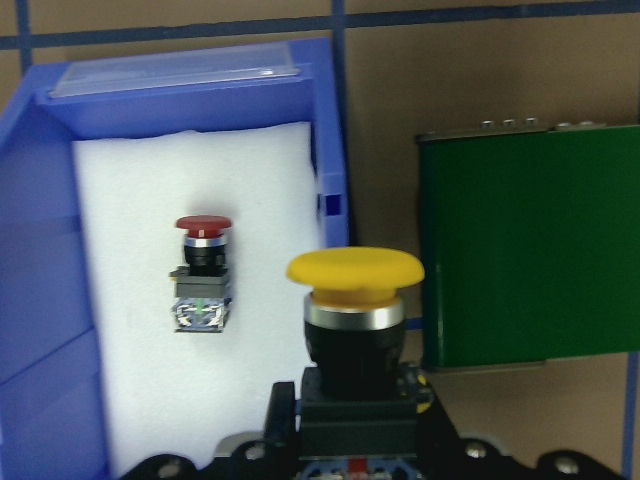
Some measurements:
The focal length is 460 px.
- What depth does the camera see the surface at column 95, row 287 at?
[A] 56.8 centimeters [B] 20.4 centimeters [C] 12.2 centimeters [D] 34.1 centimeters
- [D]
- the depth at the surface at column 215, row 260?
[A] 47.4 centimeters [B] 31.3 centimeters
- [B]
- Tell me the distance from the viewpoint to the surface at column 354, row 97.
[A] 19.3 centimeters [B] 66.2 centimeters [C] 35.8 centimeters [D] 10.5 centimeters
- [C]
